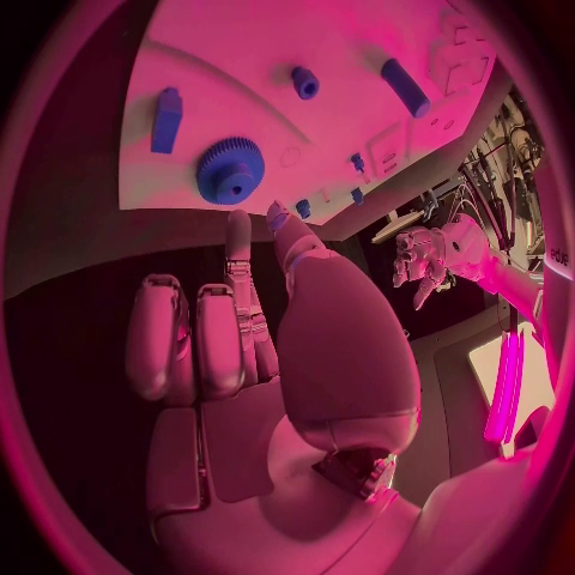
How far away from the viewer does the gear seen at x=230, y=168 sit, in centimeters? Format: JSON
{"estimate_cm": 10.7}
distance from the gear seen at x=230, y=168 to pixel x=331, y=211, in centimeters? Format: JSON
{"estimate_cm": 27.3}
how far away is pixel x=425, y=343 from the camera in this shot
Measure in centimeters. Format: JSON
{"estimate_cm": 200.6}
